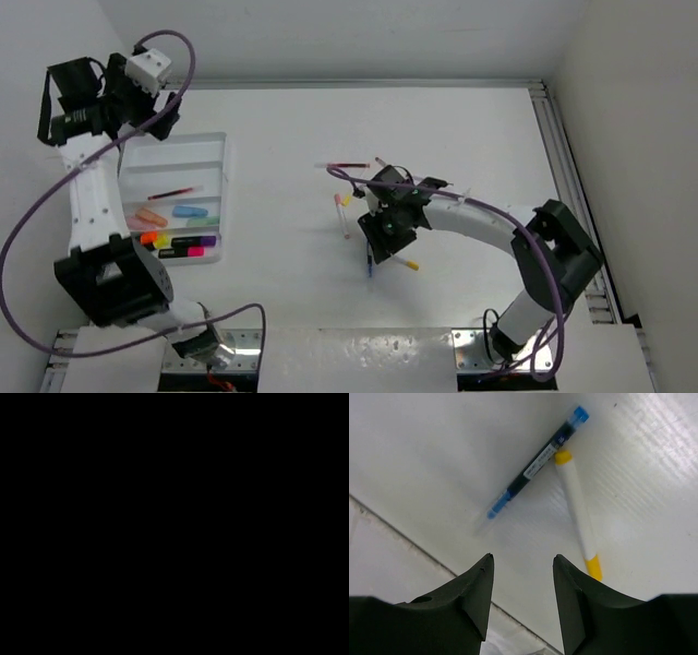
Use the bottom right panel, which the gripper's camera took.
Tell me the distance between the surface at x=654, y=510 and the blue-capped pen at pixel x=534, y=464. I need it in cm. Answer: Roughly 9.3 centimeters.
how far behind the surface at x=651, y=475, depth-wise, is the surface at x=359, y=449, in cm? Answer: Roughly 5.5 centimeters.
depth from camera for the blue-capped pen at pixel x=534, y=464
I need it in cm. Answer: Roughly 15.5 centimeters.
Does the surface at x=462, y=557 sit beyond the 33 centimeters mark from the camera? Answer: No.
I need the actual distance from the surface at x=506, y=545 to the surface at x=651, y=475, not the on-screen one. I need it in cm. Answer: Roughly 13.6 centimeters.
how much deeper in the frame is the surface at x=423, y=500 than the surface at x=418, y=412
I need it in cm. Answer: Roughly 4.8 centimeters.
